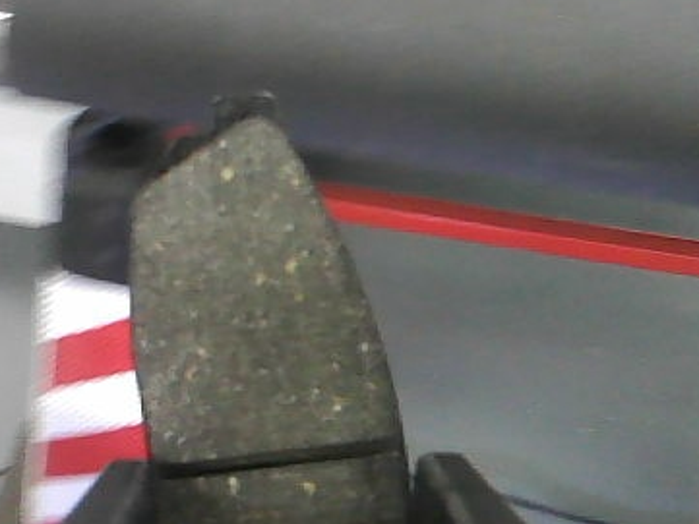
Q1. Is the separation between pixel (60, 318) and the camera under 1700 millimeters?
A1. yes

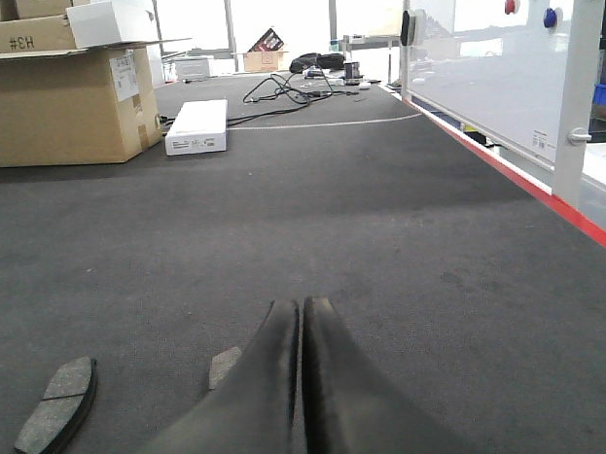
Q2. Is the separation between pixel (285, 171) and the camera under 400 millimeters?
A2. no

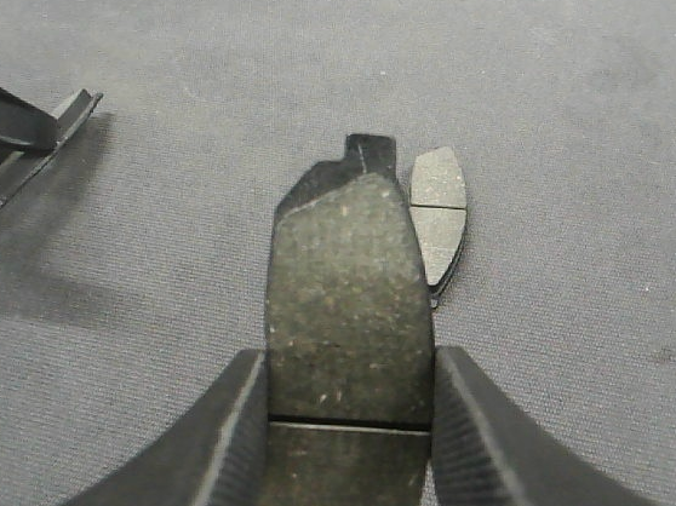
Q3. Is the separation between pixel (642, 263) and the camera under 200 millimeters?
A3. no

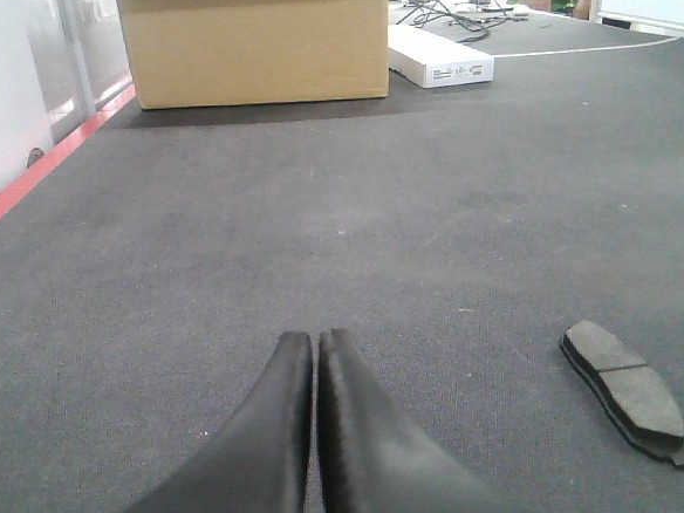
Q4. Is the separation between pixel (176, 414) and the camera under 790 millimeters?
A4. yes

